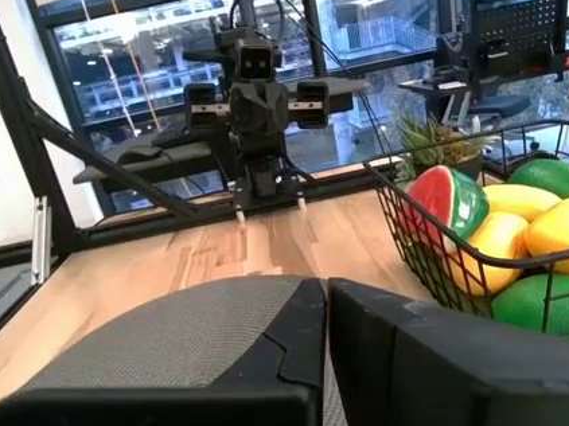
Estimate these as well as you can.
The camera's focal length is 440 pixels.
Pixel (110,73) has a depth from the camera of 3.46 m.
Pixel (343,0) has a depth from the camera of 3.45 m.
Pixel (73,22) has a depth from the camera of 3.37 m.
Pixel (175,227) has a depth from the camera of 0.75 m.
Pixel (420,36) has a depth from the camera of 3.53 m.
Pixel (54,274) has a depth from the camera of 0.67 m.
